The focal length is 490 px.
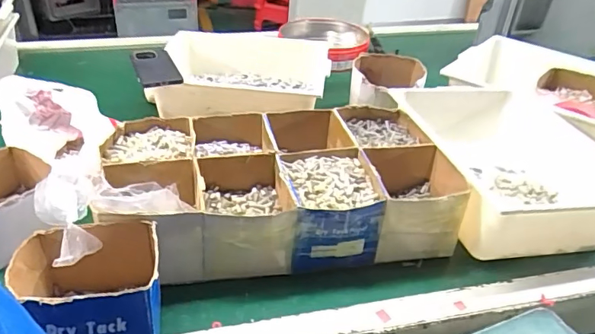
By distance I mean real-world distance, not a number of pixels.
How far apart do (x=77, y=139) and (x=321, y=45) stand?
553mm

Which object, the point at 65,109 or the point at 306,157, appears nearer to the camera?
the point at 306,157

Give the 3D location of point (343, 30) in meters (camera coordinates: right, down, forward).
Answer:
(0.140, -0.421, 1.532)

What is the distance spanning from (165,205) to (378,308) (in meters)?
0.314

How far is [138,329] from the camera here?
49.0 centimetres

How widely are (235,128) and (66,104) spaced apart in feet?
1.035

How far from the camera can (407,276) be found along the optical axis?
27.43 inches

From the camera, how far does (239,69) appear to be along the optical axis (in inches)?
45.69

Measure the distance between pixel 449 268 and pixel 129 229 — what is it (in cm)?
46.1

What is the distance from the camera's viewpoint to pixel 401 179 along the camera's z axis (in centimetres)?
80.2

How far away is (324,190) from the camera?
674 mm

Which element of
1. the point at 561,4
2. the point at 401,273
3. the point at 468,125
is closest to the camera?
the point at 401,273

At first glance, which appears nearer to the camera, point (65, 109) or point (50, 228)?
point (50, 228)

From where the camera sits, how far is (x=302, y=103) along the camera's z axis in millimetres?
938

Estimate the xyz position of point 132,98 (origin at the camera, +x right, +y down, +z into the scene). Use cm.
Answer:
(-38.4, -15.9, 111.9)

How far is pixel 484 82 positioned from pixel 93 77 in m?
0.898

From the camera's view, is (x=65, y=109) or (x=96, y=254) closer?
(x=96, y=254)

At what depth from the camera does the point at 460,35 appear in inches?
62.73

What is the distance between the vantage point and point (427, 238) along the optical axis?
0.702 metres

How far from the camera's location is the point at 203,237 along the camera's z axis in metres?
0.626

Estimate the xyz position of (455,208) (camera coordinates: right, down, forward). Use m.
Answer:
(0.215, 0.057, 0.674)

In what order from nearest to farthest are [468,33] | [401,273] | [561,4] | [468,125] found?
1. [401,273]
2. [468,125]
3. [561,4]
4. [468,33]

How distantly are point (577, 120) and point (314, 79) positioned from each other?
0.525 metres
